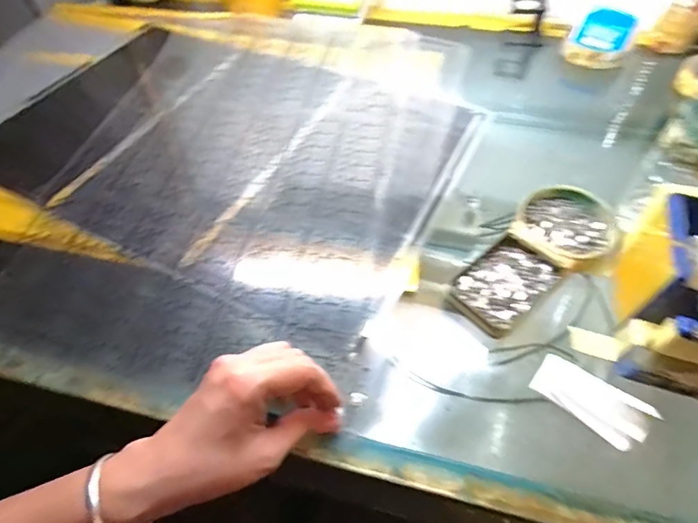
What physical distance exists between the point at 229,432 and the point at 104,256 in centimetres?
24.6

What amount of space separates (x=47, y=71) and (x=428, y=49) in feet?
1.60

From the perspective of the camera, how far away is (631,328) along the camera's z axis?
0.32m

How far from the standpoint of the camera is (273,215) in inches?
16.27

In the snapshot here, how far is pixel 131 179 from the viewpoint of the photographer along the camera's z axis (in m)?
0.46

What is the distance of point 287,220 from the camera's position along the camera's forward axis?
0.41 meters

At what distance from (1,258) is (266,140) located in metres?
0.28

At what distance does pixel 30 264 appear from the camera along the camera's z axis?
403 millimetres

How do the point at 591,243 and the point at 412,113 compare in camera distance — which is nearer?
the point at 591,243

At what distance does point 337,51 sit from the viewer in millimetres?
574

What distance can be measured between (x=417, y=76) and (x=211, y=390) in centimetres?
44.8

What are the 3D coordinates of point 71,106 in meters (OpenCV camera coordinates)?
(-0.411, -0.230, 0.648)

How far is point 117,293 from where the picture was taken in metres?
0.38

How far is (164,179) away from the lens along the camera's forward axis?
448 mm

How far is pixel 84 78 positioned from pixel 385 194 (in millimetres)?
506

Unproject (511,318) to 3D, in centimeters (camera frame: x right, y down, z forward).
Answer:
(12.6, 4.4, 34.0)

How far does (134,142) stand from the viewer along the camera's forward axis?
48.5 centimetres

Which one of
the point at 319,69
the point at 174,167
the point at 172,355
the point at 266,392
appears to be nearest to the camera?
the point at 266,392

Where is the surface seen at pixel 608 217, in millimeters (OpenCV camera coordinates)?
(235, -40, 397)

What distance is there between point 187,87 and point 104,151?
0.14 m

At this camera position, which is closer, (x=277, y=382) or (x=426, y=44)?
(x=277, y=382)

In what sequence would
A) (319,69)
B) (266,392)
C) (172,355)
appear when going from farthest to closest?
(319,69) → (172,355) → (266,392)
